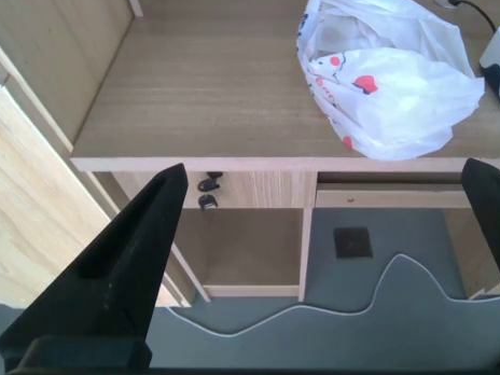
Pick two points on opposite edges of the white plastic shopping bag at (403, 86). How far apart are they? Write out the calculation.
True size ≈ 23.9 cm
Edge pixels: (300, 30), (463, 118)
Size in the image = √((463 - 300)² + (118 - 30)²) = 185 px
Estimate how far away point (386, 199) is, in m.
0.56
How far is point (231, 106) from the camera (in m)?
0.49
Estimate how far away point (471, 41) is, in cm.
59.5
